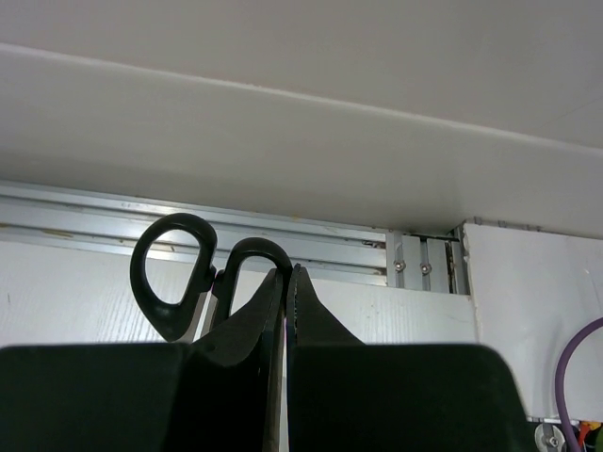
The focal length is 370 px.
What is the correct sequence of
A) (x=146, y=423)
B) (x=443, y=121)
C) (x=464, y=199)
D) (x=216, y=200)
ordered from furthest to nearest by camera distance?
(x=216, y=200), (x=464, y=199), (x=443, y=121), (x=146, y=423)

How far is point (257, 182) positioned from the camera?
1.186ft

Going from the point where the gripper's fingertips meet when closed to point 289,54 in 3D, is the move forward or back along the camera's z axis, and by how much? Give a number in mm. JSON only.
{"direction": "forward", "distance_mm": 83}

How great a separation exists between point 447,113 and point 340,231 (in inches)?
6.70

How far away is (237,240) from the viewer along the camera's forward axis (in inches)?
15.11

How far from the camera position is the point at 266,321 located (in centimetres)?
9.1

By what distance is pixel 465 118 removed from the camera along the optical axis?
0.275 m

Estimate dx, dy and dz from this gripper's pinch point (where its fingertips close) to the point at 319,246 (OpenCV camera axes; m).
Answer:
(0.023, -0.001, 0.245)

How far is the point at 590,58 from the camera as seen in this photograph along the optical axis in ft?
0.739

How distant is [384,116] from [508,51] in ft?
0.281

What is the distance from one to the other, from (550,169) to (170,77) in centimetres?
31.6

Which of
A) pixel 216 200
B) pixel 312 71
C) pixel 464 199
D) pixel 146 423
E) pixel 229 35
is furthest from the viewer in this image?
pixel 216 200

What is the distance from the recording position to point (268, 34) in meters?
0.220

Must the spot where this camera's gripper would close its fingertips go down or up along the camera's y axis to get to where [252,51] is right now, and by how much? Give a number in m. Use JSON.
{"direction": "up", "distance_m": 0.130}

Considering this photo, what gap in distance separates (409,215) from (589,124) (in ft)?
0.567

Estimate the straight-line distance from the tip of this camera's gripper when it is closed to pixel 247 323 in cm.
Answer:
6.0

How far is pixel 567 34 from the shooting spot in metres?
0.212

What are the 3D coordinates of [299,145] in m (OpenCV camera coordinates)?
(-0.003, -0.069, 0.310)

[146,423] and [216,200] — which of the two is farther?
[216,200]

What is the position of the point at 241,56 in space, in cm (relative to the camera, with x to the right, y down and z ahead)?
(-3.9, -11.0, 23.6)

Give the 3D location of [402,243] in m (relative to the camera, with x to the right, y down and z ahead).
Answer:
(0.109, 0.016, 0.410)

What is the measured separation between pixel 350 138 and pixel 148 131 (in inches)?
6.51

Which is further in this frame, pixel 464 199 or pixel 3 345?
pixel 464 199

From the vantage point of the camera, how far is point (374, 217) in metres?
0.414

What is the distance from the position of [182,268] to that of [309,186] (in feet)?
0.468

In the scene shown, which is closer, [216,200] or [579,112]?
[579,112]

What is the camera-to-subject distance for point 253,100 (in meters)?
0.268
